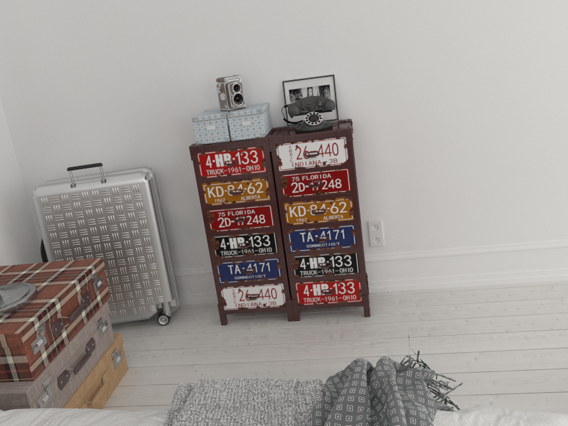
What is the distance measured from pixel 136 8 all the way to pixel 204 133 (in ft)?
2.41

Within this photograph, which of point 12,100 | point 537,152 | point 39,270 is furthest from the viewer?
point 12,100

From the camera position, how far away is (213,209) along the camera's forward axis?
8.85 ft

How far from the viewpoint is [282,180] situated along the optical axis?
2615mm

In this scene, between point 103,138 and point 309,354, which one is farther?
point 103,138

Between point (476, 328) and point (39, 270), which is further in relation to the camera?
point (476, 328)

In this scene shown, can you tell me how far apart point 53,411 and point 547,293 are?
90.0 inches

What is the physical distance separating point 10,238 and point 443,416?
8.18 ft

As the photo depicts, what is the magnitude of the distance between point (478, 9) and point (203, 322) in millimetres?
2014

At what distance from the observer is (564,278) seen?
2.87 metres

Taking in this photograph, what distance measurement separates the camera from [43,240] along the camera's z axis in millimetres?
2803

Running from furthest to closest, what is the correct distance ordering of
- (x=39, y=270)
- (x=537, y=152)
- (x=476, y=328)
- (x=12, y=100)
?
1. (x=12, y=100)
2. (x=537, y=152)
3. (x=476, y=328)
4. (x=39, y=270)

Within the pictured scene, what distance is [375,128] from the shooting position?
2.77m

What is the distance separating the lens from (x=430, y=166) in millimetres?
2799

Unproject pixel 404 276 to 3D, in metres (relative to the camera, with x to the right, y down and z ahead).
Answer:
(0.63, 0.33, 2.99)

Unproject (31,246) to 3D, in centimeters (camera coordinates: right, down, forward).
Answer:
(-141, 19, 311)

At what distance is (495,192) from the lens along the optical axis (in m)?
2.80

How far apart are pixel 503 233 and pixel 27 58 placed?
2.59 meters

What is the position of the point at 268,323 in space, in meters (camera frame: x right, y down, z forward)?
(-0.08, 0.55, 2.84)

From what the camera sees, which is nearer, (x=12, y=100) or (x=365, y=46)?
(x=365, y=46)

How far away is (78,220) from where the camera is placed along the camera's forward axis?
277cm

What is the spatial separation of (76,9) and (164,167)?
2.92ft

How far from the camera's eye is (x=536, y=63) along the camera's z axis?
8.52 ft
